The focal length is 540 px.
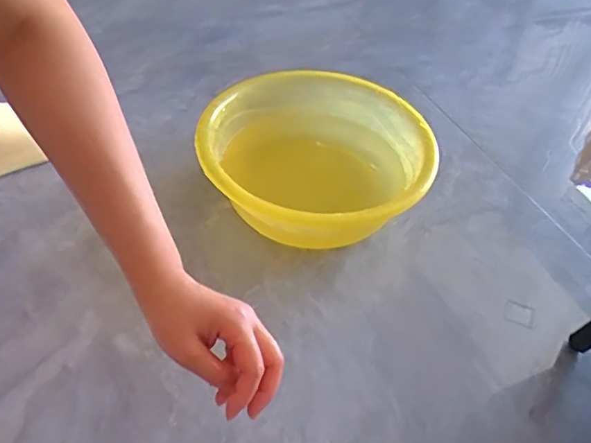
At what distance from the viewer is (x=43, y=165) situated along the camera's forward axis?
70.6 cm

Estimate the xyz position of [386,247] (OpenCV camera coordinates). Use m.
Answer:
(0.113, 0.033, 0.669)

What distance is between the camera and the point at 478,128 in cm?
82.6

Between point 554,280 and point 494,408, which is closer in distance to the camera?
point 494,408

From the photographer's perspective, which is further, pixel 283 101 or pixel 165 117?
pixel 165 117

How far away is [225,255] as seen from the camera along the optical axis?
0.639 m

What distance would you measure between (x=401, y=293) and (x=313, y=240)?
120 mm

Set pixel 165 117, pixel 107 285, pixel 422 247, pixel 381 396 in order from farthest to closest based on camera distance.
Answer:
pixel 165 117 → pixel 422 247 → pixel 107 285 → pixel 381 396

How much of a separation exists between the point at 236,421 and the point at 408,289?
0.821 feet

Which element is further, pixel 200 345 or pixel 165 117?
pixel 165 117

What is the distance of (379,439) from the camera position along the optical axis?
19.92 inches

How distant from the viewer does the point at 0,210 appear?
0.661m

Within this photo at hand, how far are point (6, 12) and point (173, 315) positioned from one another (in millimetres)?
233

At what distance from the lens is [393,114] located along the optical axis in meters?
0.696

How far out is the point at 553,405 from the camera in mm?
544

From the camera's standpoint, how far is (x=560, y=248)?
0.693 meters

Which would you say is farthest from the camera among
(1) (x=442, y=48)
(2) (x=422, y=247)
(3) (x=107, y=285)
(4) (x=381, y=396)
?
(1) (x=442, y=48)

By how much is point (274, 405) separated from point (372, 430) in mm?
96

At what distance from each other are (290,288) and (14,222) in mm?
346

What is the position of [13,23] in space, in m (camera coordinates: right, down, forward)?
(-0.188, -0.132, 0.358)

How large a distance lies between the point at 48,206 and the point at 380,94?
1.471ft

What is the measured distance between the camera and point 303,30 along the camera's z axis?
101.7 centimetres

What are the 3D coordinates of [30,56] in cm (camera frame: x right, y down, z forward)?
(-18.0, -11.2, 36.5)
